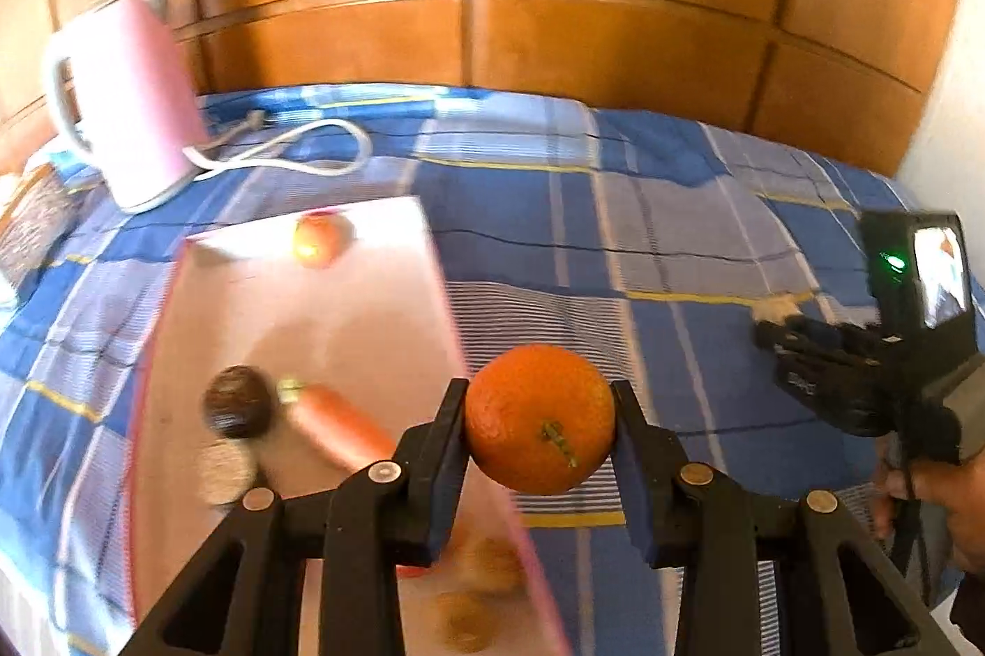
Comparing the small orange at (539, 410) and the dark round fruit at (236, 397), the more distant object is the dark round fruit.
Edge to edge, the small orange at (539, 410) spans 3.6cm.
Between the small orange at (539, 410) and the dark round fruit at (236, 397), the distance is 17.8cm.
